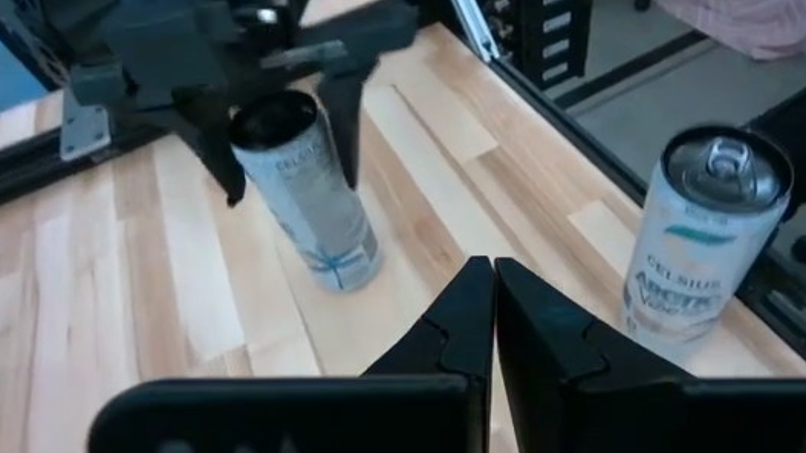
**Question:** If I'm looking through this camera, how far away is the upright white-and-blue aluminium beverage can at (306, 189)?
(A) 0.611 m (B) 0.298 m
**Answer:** B

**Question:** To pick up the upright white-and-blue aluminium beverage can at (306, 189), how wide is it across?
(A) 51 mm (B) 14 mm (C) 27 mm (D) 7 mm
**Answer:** A

